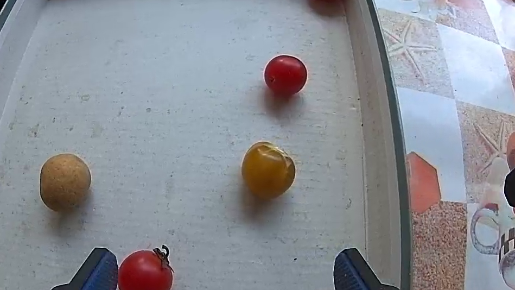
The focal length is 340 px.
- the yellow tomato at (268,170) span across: 22 mm.
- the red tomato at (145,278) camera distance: 119 mm.
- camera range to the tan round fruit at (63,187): 128 mm.
